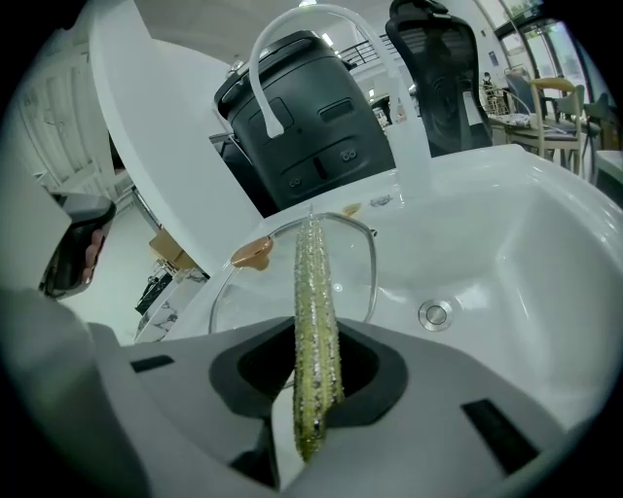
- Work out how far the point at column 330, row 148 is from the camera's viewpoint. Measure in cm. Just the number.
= 47.6
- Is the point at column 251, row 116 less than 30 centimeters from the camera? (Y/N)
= N.
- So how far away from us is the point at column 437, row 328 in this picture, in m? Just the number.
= 0.182
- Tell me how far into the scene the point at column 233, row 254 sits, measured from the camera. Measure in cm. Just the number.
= 42.3
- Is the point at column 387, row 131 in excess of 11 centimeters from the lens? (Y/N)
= Y.
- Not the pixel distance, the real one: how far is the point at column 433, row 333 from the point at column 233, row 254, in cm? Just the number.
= 52.2
